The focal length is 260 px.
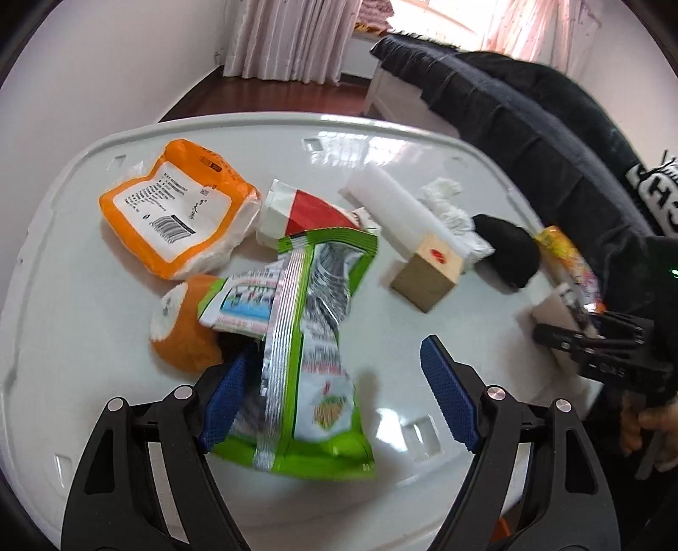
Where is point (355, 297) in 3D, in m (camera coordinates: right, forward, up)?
(0.009, 0.169, -0.014)

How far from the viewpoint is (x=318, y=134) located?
280 mm

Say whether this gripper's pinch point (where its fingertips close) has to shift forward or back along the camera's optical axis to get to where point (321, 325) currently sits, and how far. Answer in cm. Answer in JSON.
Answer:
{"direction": "back", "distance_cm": 3.1}

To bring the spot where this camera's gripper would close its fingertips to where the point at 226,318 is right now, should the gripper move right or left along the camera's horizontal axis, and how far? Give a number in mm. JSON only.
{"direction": "left", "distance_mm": 43}

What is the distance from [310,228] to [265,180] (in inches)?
3.49

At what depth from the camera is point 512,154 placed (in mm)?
377

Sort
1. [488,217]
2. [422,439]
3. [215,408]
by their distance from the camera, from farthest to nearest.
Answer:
[488,217] > [422,439] > [215,408]

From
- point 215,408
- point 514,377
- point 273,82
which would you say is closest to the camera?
point 215,408

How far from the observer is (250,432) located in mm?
85

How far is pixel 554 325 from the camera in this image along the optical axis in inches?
6.49

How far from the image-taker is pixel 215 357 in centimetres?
10.2

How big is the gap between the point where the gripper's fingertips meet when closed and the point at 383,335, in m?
0.039

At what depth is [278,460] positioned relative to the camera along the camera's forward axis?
7.5 cm

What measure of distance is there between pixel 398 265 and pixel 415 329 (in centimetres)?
5.2

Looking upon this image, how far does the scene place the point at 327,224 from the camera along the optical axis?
0.165m

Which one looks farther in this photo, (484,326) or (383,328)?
(484,326)

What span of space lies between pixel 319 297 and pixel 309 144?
0.715 feet

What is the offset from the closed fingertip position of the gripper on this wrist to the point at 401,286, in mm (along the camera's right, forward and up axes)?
(42, 46, 27)

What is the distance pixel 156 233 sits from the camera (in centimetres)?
13.2

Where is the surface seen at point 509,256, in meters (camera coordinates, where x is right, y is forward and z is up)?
(0.149, 0.197, 0.017)

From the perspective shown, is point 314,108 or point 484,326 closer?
point 484,326

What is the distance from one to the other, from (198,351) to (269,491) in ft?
0.257

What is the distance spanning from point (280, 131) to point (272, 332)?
265mm

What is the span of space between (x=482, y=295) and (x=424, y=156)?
0.214 meters

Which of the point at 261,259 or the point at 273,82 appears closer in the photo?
the point at 261,259

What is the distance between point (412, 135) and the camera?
0.339 m

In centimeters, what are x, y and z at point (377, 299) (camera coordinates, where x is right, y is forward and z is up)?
(2.4, 17.3, -1.6)
